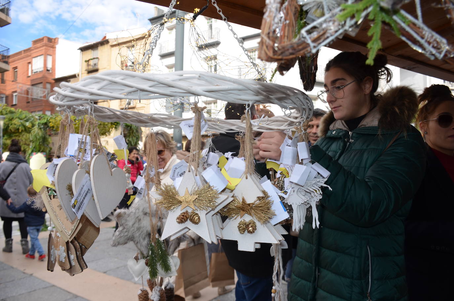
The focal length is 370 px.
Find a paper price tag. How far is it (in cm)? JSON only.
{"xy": [275, 203], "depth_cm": 84.9}
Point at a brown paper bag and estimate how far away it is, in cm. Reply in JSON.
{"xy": [191, 271], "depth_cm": 195.2}
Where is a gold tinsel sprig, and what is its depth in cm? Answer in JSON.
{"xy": [199, 202], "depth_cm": 79.3}
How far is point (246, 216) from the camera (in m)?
0.846
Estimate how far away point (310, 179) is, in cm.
90.0
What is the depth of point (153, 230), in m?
1.052
